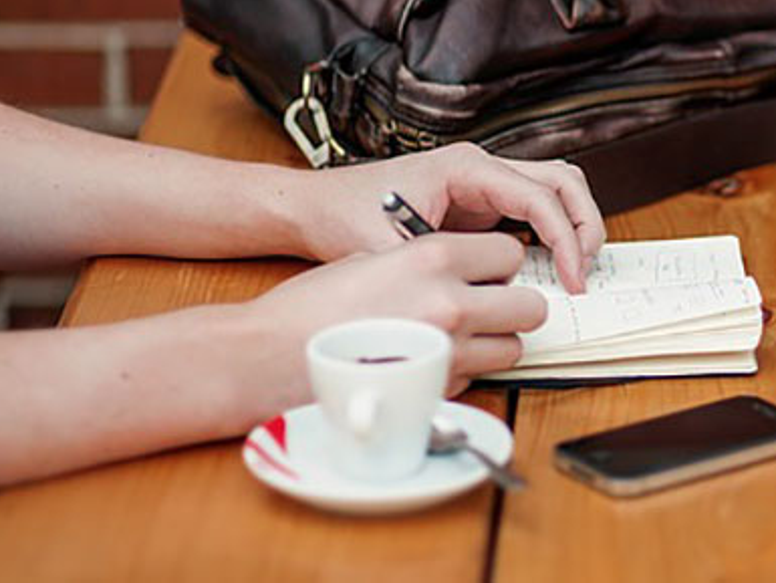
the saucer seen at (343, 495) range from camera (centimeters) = 121
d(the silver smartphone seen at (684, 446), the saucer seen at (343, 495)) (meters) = 0.16
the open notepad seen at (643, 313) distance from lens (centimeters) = 138
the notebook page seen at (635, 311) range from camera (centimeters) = 139
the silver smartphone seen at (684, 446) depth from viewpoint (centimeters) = 128
